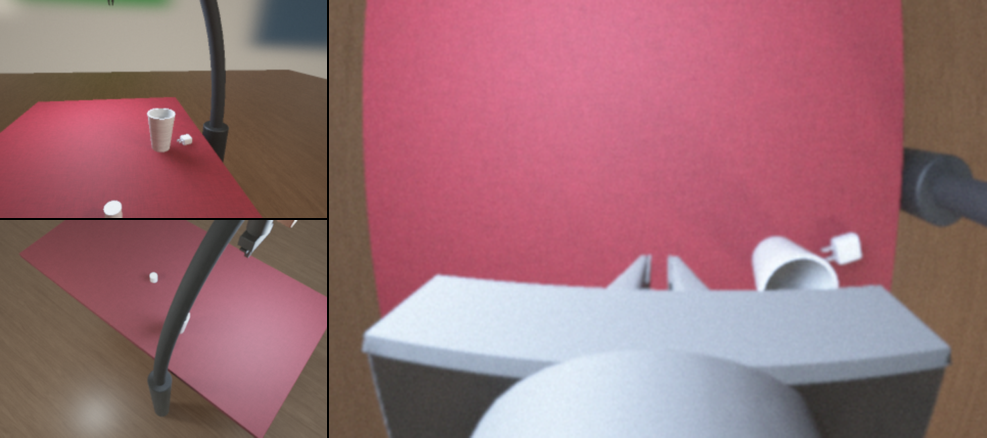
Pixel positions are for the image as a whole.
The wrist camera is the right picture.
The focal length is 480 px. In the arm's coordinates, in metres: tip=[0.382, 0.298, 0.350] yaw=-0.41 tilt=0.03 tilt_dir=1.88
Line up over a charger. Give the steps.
Charger: pixel (844, 248)
Going straight down, the gripper lands at: (669, 157)
Error right in the image ≈ 0.207 m
Error up in the image ≈ -0.098 m
Image right, in the arm's axes = (cos(yaw), sin(yaw)) = (cos(-0.41), sin(-0.41)) = (0.917, -0.399)
Image up, in the arm's axes = (-sin(yaw), cos(yaw)) = (0.399, 0.917)
Move = error right × image right + error up × image up = 0.207 × (0.917, -0.399) + (-0.098) × (0.399, 0.917) = (0.151, -0.172) m
Goal = tip + move = (0.382, 0.298) + (0.151, -0.172) = (0.533, 0.126) m
Distance to move = √(0.151² + (-0.172)²) = 0.229 m
Lined up to begin with (within 0.02 m)? 0.229 ≥ 0.02, so no
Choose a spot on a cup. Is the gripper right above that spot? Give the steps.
Cup: pixel (792, 270)
Going straight down, the gripper lands at: (669, 157)
Error right in the image ≈ 0.150 m
Error up in the image ≈ -0.129 m
Image right, in the arm's axes = (cos(yaw), sin(yaw)) = (cos(-0.41), sin(-0.41)) = (0.917, -0.399)
Image up, in the arm's axes = (-sin(yaw), cos(yaw)) = (0.399, 0.917)
Move = error right × image right + error up × image up = 0.150 × (0.917, -0.399) + (-0.129) × (0.399, 0.917) = (0.086, -0.178) m
Goal = tip + move = (0.382, 0.298) + (0.086, -0.178) = (0.468, 0.120) m
Distance to move = √(0.086² + (-0.178)²) = 0.198 m
Lined up (within 0.02 m)? 0.198 ≥ 0.02, so no
